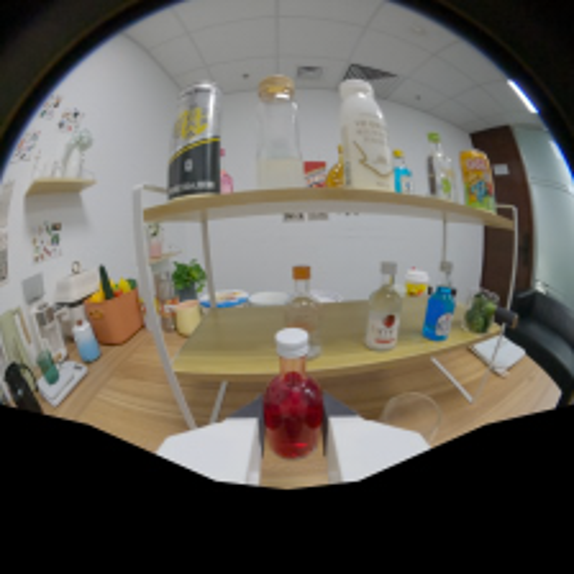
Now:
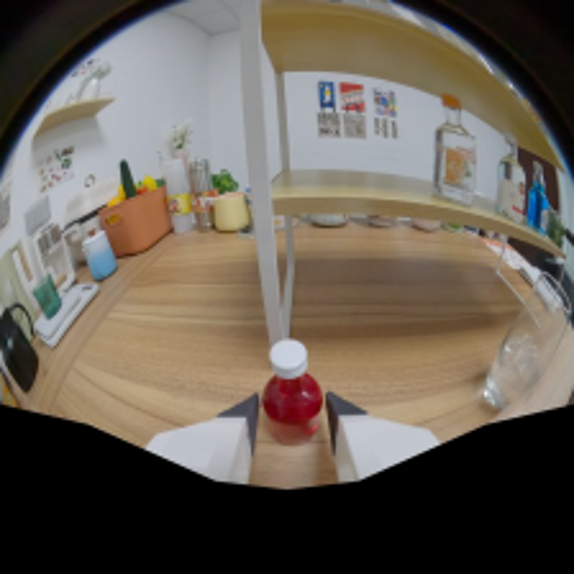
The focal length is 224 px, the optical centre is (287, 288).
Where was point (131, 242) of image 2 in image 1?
[111, 334]
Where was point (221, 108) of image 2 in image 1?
hidden
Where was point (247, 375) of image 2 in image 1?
hidden
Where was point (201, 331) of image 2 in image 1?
[160, 420]
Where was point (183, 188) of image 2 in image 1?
[151, 293]
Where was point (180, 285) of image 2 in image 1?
[148, 383]
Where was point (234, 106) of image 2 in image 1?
hidden
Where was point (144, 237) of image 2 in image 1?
[121, 332]
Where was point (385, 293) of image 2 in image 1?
hidden
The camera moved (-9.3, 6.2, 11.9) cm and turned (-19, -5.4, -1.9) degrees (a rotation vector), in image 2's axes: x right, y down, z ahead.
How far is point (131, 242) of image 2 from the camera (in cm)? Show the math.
Match in image 1: (111, 334)
Lens distortion: too large to triangulate
Estimated depth: about 46.3 cm
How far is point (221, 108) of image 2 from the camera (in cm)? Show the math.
Match in image 1: hidden, so can't triangulate
Estimated depth: about 137.4 cm
